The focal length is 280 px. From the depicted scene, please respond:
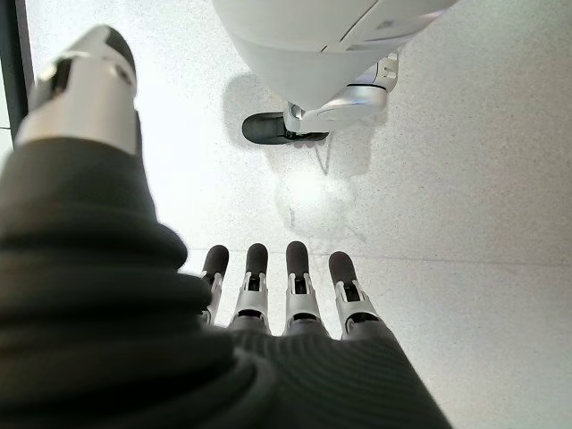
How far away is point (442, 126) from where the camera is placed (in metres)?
0.636

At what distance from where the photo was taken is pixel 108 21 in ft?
2.121

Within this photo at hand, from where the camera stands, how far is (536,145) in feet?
2.042

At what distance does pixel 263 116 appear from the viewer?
2.084ft

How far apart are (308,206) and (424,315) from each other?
392 millimetres

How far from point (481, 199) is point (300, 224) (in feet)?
1.345

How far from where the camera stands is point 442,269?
686mm

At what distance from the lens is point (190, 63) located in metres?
0.647

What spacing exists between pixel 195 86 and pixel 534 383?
1.102 m

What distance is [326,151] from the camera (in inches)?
26.03

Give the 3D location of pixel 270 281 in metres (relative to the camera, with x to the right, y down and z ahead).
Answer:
(0.008, 0.212, 0.722)

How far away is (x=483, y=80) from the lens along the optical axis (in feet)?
2.010

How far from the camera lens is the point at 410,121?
639mm

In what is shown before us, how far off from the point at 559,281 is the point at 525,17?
588mm

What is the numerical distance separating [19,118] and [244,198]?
546 mm

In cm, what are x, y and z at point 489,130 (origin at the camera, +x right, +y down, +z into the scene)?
(48.4, -14.9, 62.8)

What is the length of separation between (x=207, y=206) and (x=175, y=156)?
145 millimetres

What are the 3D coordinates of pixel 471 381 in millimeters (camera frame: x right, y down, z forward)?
(511, 456, 722)
